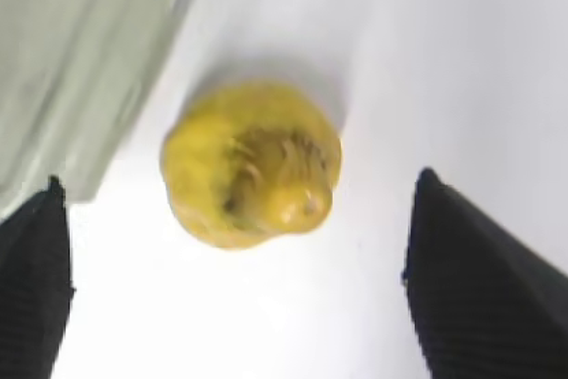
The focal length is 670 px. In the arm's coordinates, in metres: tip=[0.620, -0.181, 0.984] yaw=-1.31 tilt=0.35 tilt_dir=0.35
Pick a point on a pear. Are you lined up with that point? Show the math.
Pear: pixel (253, 164)
Going straight down, the gripper lands at: (241, 127)
Error right in the image ~ 0.005 m
Error up in the image ~ -0.014 m
Image right, in the arm's axes = (cos(yaw), sin(yaw)) = (cos(-1.31), sin(-1.31)) = (0.258, -0.966)
Image up, in the arm's axes = (-sin(yaw), cos(yaw)) = (0.966, 0.258)
Move = error right * image right + error up * image up = 0.005 * (0.258, -0.966) + (-0.014) * (0.966, 0.258) = (-0.012, -0.008) m
Goal = tip + move = (0.620, -0.181) + (-0.012, -0.008) = (0.608, -0.189) m
Distance to move = sqrt((-0.012)**2 + (-0.008)**2) = 0.014 m
Lined up (within 0.02 m)? 0.014 < 0.02, so yes
